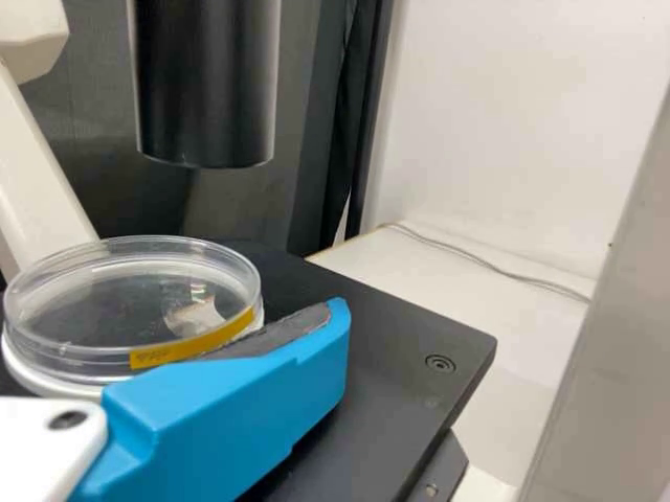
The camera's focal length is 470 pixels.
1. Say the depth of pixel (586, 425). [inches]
3.8 inches
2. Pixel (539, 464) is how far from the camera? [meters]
0.107 meters
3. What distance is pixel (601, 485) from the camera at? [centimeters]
10.0 centimeters
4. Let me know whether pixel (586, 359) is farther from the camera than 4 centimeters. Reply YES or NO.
YES
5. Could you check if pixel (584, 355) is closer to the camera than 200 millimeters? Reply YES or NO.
YES
